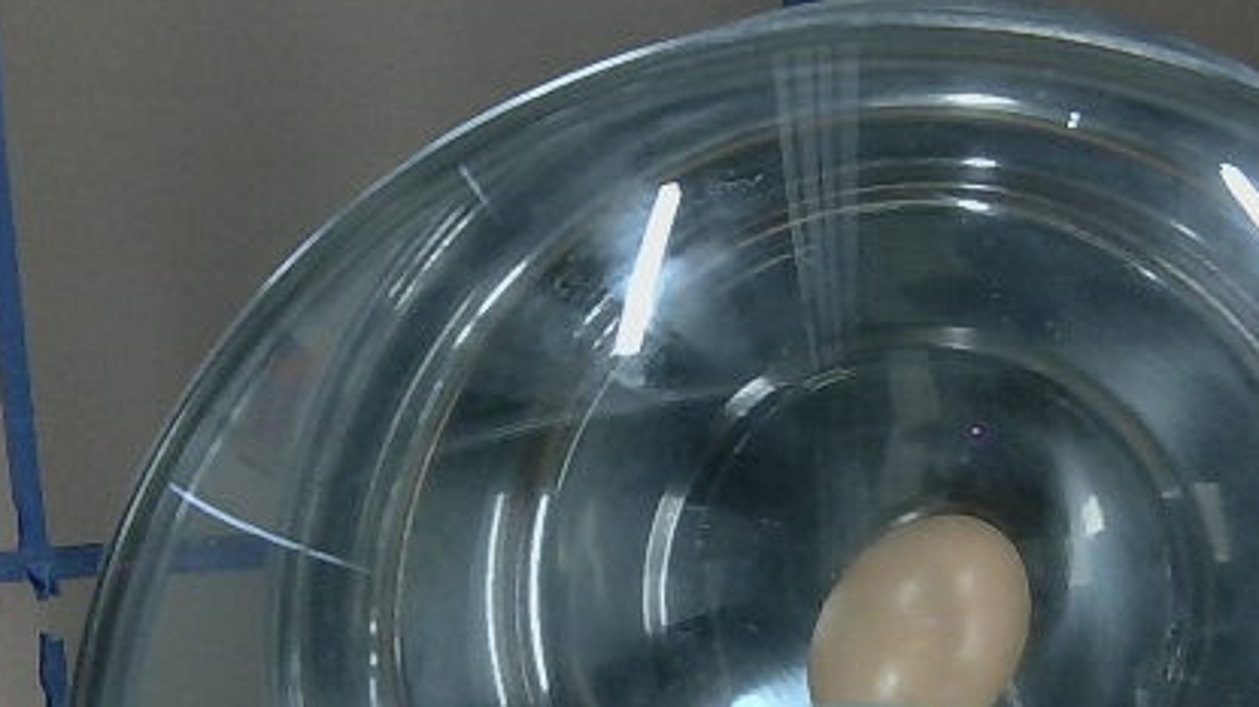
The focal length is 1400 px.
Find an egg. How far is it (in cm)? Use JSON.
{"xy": [926, 620], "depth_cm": 31.6}
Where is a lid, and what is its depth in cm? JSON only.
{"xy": [502, 511], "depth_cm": 29.3}
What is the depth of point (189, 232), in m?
0.403
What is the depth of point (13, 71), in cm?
40.9
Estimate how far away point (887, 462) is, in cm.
31.9
